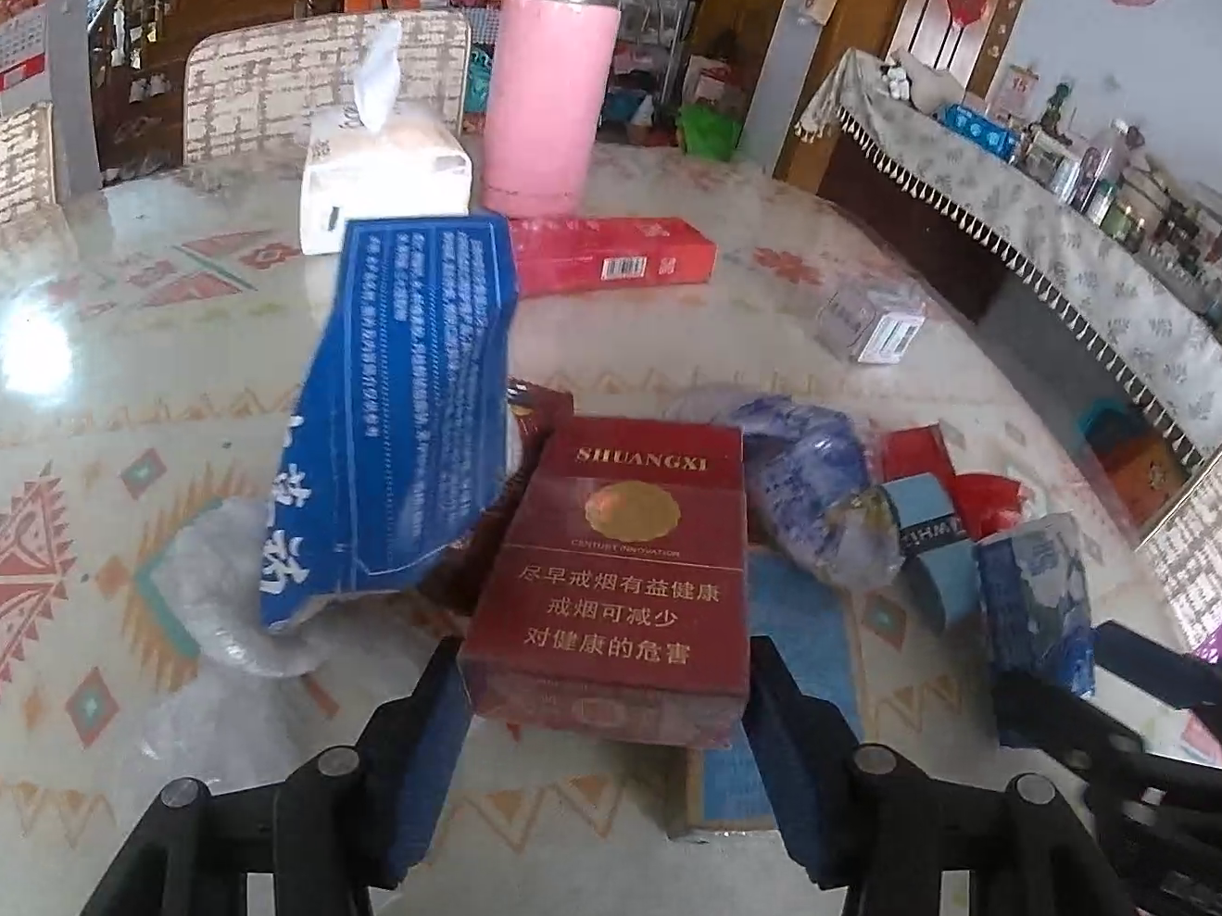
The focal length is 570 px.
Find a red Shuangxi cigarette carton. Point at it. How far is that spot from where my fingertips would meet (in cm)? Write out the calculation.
Where the fingertips would meet: pixel (607, 649), depth ≈ 13.1 cm
Red Shuangxi cigarette carton: pixel (626, 571), depth ≈ 12.1 cm
Ahead = object depth - fingertip depth = 12.1 - 13.1 = -1.0 cm
Right of the fingertips ≈ 0.4 cm
Down from the fingertips ≈ -2.0 cm
Distance = sqrt(ahead^2 + right^2 + down^2) = sqrt((-1.0)^2 + 0.4^2 + (-2.0)^2) = 2.3 cm
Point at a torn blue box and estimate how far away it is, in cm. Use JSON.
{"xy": [409, 423], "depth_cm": 11.8}
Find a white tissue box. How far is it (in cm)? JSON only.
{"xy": [385, 173], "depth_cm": 24.1}
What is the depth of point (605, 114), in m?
3.106
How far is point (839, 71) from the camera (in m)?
1.179
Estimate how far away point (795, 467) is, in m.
0.166
